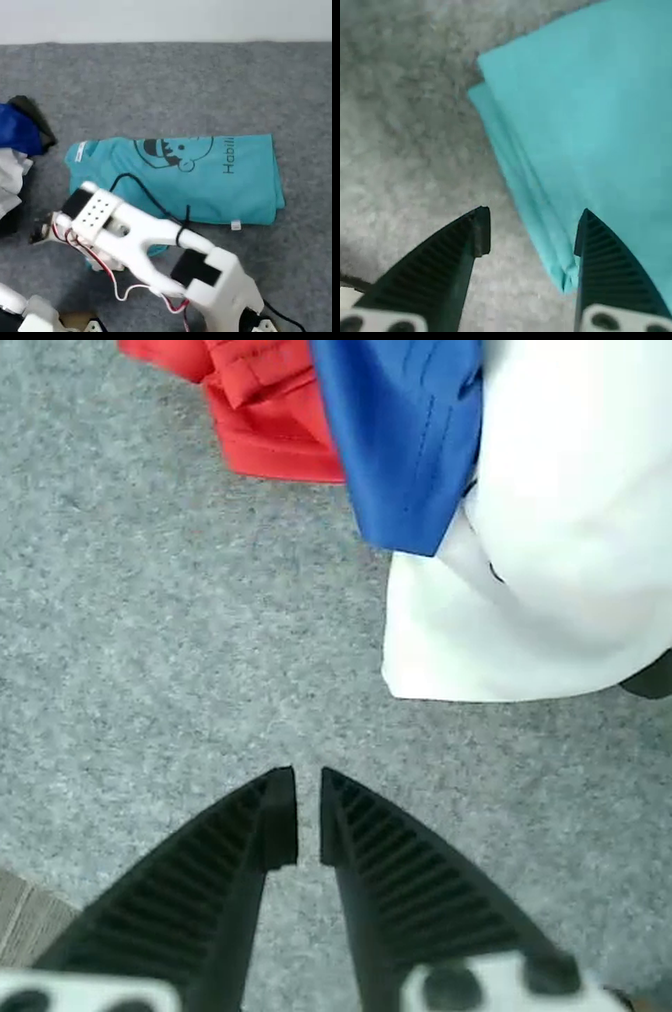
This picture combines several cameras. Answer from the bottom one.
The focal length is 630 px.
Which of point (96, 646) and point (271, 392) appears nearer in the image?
point (271, 392)

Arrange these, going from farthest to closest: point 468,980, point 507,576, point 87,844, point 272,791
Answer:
point 87,844
point 507,576
point 272,791
point 468,980

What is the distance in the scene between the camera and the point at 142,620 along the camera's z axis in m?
0.255

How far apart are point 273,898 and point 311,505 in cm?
15.9

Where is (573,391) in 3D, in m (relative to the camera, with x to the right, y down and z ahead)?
(0.055, -0.067, 0.149)

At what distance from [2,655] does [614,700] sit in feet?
0.802

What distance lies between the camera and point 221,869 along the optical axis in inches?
3.93

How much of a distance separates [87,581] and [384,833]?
194 millimetres

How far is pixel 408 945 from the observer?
8.2 centimetres

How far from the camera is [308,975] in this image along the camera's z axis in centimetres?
26.6

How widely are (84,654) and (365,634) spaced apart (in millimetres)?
117

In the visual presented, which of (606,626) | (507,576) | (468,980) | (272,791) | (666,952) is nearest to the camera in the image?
(468,980)

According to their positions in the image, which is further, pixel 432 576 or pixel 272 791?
pixel 432 576

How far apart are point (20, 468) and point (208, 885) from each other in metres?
0.222

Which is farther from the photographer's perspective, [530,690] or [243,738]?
[243,738]

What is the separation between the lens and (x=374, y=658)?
242 mm

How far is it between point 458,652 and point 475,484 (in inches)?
1.98

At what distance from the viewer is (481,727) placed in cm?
23.9

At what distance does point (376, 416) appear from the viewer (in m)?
0.181

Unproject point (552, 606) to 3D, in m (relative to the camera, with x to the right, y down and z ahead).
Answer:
(0.061, -0.019, 0.178)

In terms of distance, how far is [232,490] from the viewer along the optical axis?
0.793 feet

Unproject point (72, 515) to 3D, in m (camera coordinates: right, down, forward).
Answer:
(-0.105, -0.064, 0.253)

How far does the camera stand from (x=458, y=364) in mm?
137
